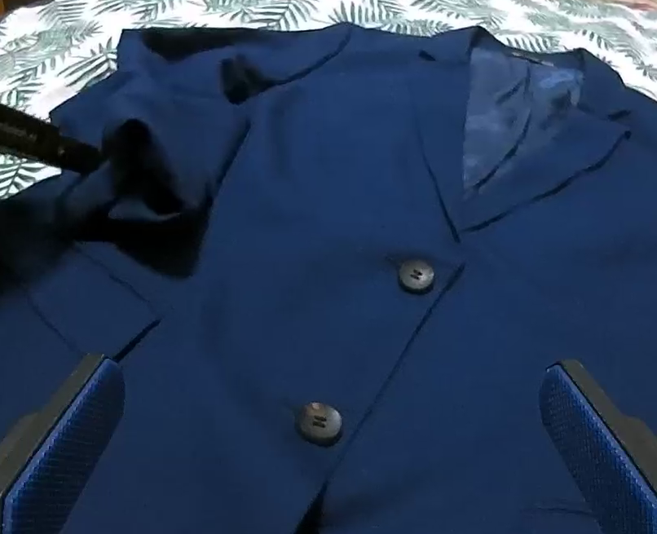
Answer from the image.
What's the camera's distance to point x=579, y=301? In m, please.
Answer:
0.247 metres
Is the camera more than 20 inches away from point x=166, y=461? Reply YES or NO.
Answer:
NO
